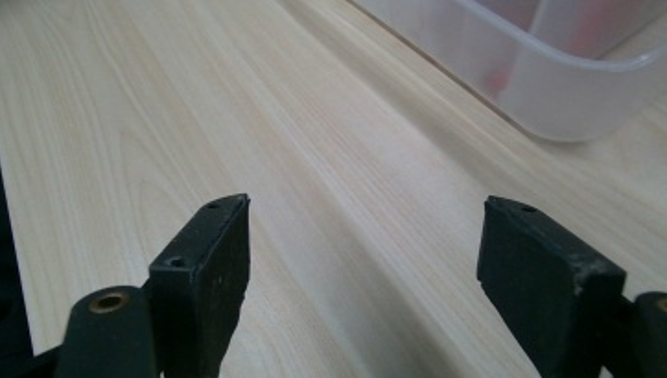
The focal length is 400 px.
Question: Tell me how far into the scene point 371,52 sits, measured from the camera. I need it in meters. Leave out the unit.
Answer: 0.212

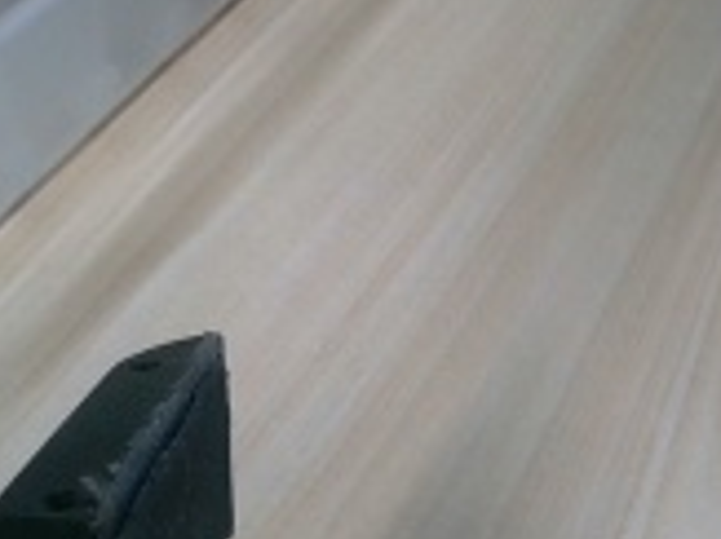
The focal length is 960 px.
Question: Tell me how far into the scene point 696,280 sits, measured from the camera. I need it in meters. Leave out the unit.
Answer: 0.212

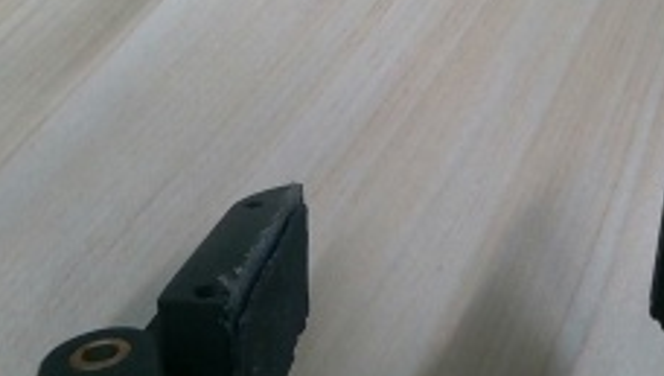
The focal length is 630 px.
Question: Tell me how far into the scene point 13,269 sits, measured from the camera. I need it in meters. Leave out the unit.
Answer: 0.118

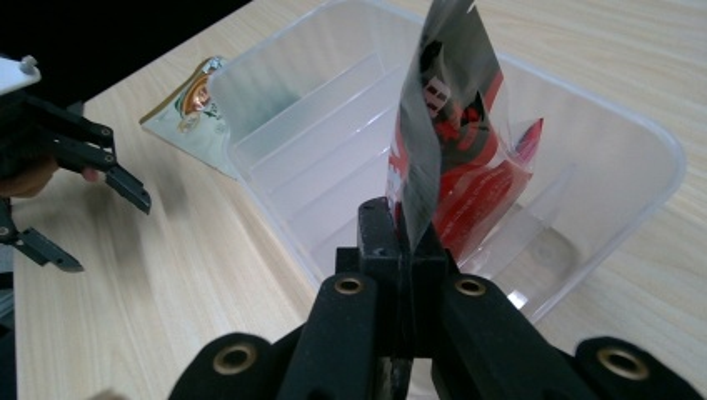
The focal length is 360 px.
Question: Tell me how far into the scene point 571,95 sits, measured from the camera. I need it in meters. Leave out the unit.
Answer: 0.163

